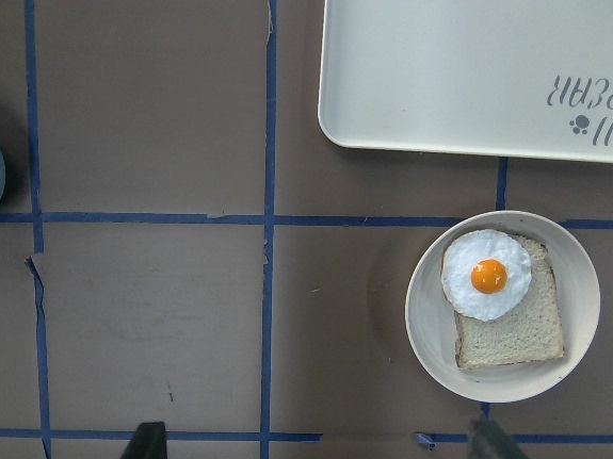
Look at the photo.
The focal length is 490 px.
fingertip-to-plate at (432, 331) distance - 15.6 inches.
